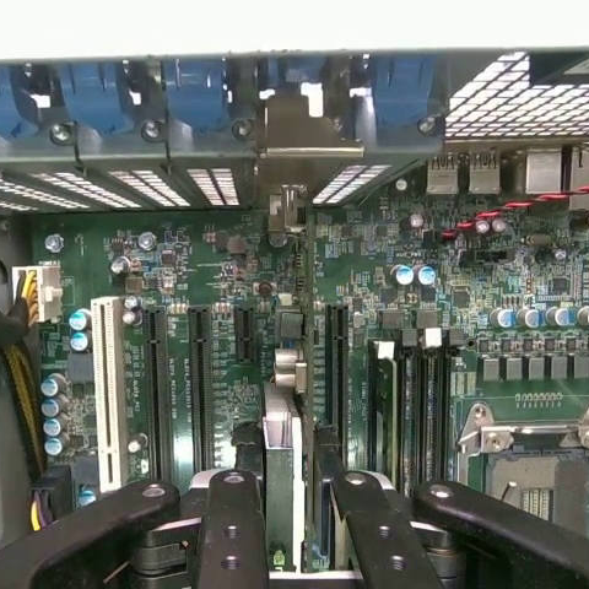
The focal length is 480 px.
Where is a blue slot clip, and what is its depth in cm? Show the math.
Pixel: (193, 93)
Edges: (168, 98), (226, 91)
Size in the image = √((226 - 168)² + (98 - 91)²) = 58 px
Physical size ≈ 1.1 cm
Depth = focal length × physical size / size in the image = 480 × 1.1 / 58 = 9.1 cm
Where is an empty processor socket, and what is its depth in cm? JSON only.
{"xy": [536, 461], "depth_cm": 22.4}
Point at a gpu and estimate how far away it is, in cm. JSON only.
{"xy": [284, 441], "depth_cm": 13.1}
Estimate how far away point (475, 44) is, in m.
0.067
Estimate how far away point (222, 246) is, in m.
0.216
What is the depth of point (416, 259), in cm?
21.8
